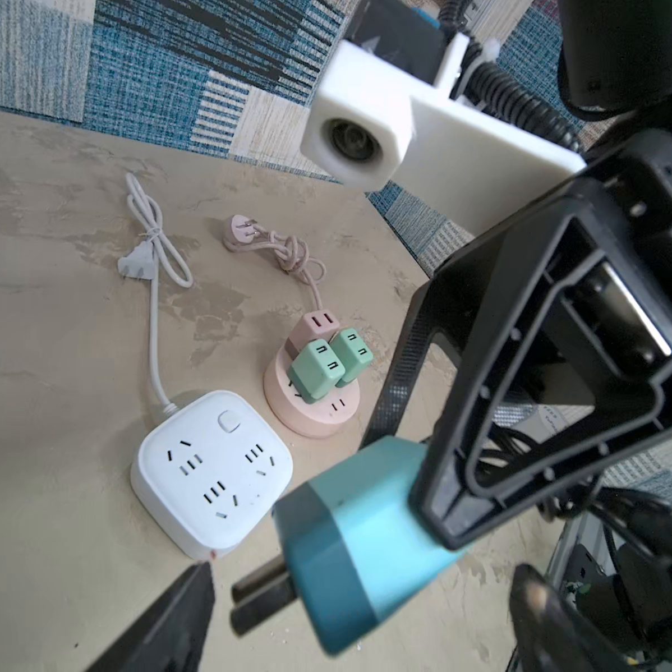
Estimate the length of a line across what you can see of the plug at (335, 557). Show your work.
Actual size ≈ 4.8 cm
Edges: (233, 628), (410, 506)
Size in pixels = sqrt((410 - 233)^2 + (628 - 506)^2) = 215 px
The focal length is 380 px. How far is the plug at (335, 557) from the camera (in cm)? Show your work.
Depth = focal length * actual size / size in pixels = 380 * 4.8 / 215 = 8.5 cm
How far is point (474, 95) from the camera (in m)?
0.137
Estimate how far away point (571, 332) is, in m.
0.102
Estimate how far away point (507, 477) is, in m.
0.093
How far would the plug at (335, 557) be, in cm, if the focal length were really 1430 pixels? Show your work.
Depth = focal length * actual size / size in pixels = 1430 * 4.8 / 215 = 31.9 cm
